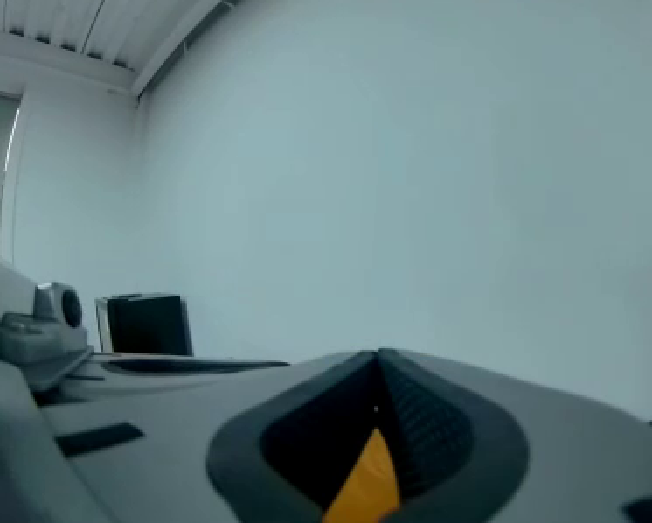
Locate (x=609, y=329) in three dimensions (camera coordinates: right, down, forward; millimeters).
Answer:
(584, 177, 368)

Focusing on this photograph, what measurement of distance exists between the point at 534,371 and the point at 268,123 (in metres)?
1.122

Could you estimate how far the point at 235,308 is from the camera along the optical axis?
1083 millimetres

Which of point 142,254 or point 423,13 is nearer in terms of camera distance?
point 423,13

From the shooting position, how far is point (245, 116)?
98.7 cm

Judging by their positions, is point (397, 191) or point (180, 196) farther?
point (180, 196)

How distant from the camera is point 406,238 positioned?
2.101 feet

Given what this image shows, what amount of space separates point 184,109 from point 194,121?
0.201 metres

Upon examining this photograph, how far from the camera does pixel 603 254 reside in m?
0.366

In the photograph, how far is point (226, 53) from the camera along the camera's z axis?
1.086 metres

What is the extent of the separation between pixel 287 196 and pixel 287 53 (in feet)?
1.896

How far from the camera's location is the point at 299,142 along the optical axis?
0.824 m

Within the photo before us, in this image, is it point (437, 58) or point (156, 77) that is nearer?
point (437, 58)

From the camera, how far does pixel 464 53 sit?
0.486 m

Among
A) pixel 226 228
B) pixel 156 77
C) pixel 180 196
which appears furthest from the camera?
pixel 156 77

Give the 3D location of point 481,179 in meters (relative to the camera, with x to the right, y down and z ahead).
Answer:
(0.351, -0.182, 0.512)

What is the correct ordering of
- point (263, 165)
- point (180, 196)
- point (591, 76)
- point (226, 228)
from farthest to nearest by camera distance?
point (180, 196) > point (226, 228) > point (263, 165) > point (591, 76)

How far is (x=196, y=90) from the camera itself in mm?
1243

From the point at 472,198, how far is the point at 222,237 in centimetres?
95.1

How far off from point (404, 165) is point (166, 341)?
1.362 m

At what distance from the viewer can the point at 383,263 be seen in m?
0.684

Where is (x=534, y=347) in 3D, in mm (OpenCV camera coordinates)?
(450, 211, 474)

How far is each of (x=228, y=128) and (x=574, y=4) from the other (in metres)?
1.297
